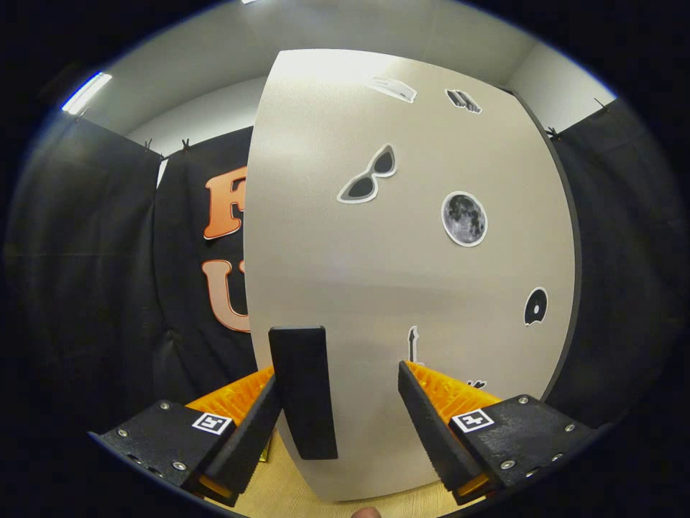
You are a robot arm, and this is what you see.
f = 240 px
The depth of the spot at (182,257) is 0.74 m.
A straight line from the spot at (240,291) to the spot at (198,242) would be 0.27 m long.
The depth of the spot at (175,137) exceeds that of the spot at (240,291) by 0.14 m.
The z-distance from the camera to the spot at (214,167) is 0.75 m.
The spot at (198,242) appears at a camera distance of 0.73 m.
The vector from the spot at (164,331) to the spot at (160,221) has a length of 0.50 m.
